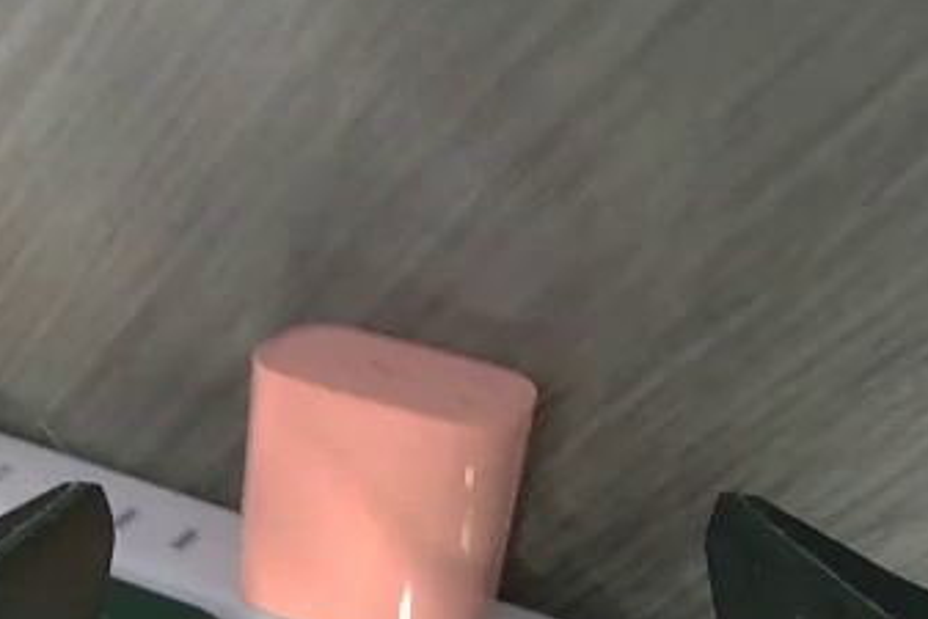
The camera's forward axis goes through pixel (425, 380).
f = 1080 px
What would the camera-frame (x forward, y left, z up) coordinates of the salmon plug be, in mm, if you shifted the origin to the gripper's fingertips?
(8, 3, 2)
